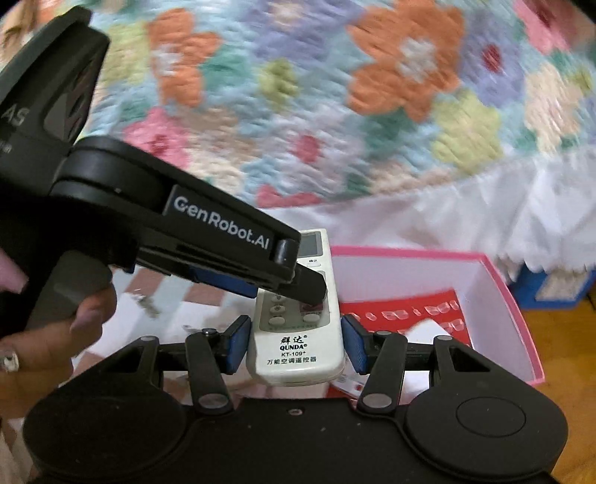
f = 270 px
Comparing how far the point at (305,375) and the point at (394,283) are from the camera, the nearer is the point at (305,375).
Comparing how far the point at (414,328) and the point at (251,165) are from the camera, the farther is the point at (251,165).
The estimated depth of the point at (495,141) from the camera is 296 millimetres.
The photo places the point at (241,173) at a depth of 414 millimetres.
